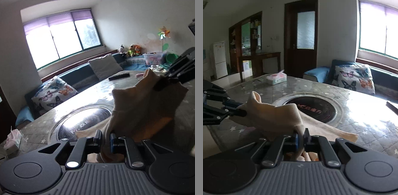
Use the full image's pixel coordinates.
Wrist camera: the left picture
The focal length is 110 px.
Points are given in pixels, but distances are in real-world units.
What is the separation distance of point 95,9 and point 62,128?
3.544 metres

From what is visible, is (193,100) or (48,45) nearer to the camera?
(193,100)

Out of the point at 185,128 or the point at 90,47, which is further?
the point at 90,47

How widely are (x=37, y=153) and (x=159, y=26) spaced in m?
2.405

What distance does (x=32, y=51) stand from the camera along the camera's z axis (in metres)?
2.276

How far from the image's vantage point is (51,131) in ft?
1.446

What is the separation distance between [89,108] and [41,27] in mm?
2912

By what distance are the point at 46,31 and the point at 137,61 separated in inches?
95.40

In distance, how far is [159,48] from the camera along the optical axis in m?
1.859

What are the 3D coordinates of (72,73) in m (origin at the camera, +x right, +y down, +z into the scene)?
(-0.485, -0.454, 2.051)

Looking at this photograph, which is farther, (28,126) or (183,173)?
(28,126)

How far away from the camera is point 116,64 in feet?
7.641

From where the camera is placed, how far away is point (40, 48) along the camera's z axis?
7.740ft

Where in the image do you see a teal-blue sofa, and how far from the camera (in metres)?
(80, 70), 2.137 metres

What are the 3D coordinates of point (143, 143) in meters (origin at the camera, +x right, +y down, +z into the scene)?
(0.039, 0.038, 0.082)

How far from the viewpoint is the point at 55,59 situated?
2646mm

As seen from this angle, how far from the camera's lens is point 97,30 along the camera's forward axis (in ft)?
9.980

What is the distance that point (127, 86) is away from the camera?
2.031ft
